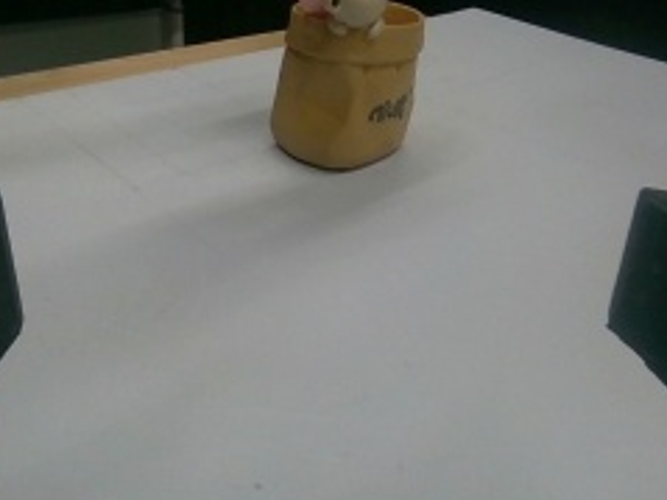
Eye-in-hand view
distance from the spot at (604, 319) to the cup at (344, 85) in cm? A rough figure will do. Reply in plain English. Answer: The cup at (344, 85) lies at a distance from the spot at (604, 319) of about 16 cm.
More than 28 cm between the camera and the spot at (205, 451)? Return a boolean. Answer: false
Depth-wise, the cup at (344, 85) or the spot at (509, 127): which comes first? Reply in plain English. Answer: Of the cup at (344, 85) and the spot at (509, 127), the one in front from the camera's view is the cup at (344, 85).
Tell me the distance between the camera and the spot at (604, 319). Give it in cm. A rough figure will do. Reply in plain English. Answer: In this image, the depth of the spot at (604, 319) is roughly 25 cm.
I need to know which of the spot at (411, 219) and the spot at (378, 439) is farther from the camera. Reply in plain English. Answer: For the spot at (411, 219) versus the spot at (378, 439), the deeper object is the spot at (411, 219).
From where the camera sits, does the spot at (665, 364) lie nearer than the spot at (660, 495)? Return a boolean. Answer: true
